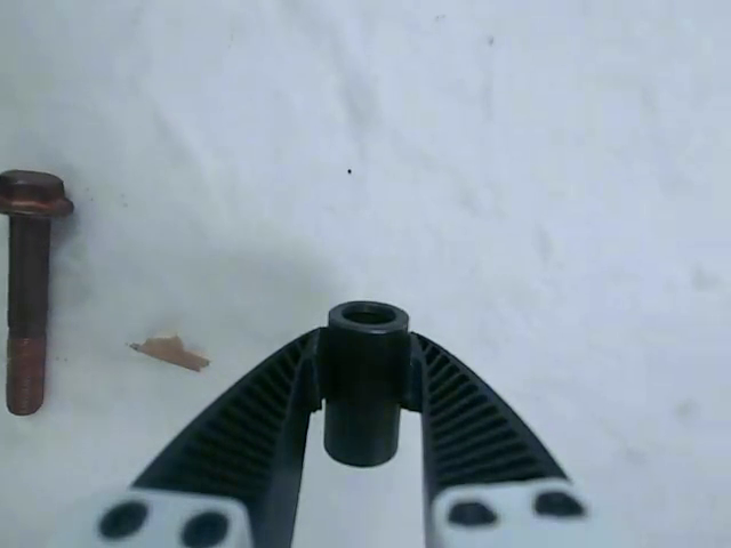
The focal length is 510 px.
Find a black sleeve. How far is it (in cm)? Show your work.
Location: (367, 394)
Opposite edges: (367, 301), (367, 467)
Span in the image = 467 - 301 = 166 px
Real span ~ 4.1 cm
Depth = focal length * real span / span in the image = 510 * 4.1 / 166 = 12.6 cm
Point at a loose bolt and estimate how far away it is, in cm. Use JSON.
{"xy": [26, 291], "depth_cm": 15.6}
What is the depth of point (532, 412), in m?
0.179
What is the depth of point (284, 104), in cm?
15.4
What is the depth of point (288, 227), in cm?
16.2
